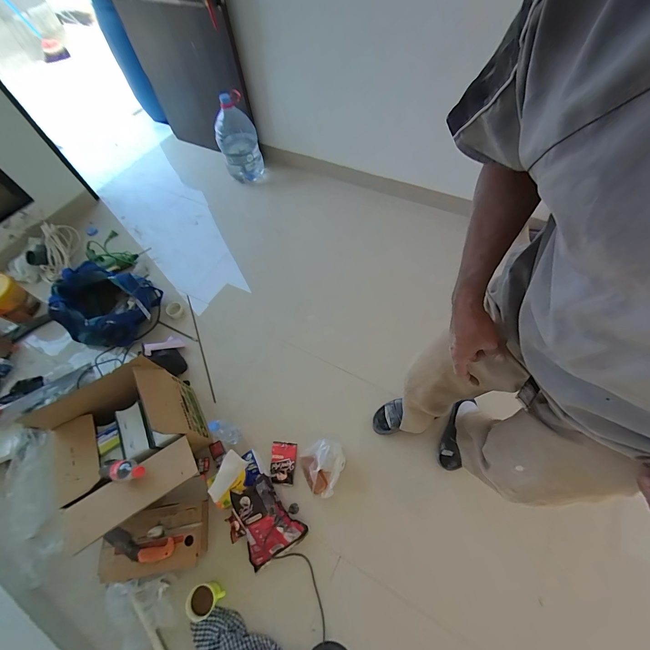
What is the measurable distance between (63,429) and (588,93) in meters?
1.41

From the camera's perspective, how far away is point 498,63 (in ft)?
0.97

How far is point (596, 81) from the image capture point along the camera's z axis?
0.17 meters

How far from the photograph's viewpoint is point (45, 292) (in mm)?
1666

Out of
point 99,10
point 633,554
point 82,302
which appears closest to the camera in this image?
point 633,554

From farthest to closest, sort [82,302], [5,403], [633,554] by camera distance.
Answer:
[82,302] > [5,403] > [633,554]

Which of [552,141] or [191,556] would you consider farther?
[191,556]

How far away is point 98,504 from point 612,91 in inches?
51.17

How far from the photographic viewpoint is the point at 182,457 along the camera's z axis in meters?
0.94

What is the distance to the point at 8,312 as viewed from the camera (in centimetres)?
142.7

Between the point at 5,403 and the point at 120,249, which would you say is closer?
the point at 5,403

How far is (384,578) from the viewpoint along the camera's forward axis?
3.176 ft

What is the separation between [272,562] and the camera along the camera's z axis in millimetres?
963

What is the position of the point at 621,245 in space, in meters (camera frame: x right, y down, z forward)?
(0.192, -0.052, 0.192)

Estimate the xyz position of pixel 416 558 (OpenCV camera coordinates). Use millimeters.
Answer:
(308, 788, 1000)

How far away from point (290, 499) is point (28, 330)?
1.53 metres

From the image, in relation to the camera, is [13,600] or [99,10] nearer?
[13,600]

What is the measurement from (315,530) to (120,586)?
60.8cm

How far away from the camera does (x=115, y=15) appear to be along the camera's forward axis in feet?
5.76

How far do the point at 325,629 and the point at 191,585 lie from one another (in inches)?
17.10

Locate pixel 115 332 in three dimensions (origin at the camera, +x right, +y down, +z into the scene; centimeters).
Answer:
(-96.0, 3.4, 135.7)

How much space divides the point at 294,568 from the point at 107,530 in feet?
1.88

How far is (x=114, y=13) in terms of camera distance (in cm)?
174.9
